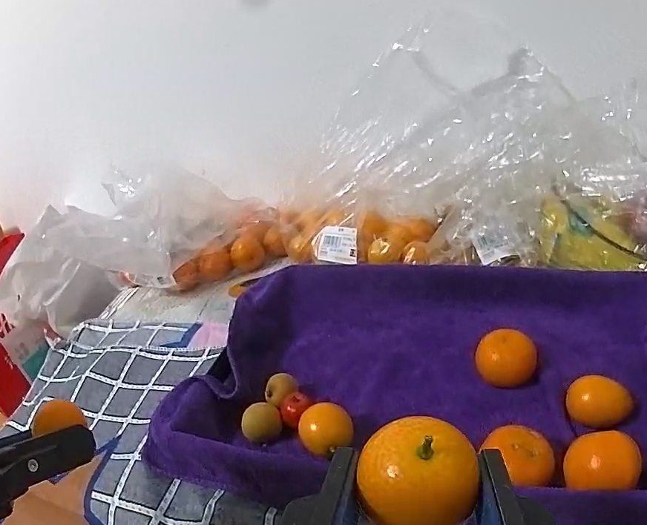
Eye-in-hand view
From this vantage point, how far off is the point at (218, 73)? Roughly is fine. Answer in a sentence.

The depth at the point at (218, 73) is 53 centimeters.

Where along the depth axis is the point at (360, 83), counting from the camera? Roughly is fine. Answer in a sentence.

The point at (360, 83) has a depth from the camera of 41 centimeters.

Can you tell how much farther the camera is from the point at (549, 258) than from the point at (409, 435)? Roughly is fine. Answer in a sentence.

Depth-wise, the point at (549, 258) exceeds the point at (409, 435) by 26 centimeters.

Which lies at a shorter distance from the camera: the point at (615, 443) or the point at (337, 18)? Answer in a sentence.

Weighing the point at (615, 443) against the point at (337, 18) for camera distance, the nearer is the point at (615, 443).

Report the point-to-point distance between the point at (218, 73) and the point at (549, 258). Roughly is fine. Answer in a sentence.

The point at (218, 73) and the point at (549, 258) are 44 centimeters apart.

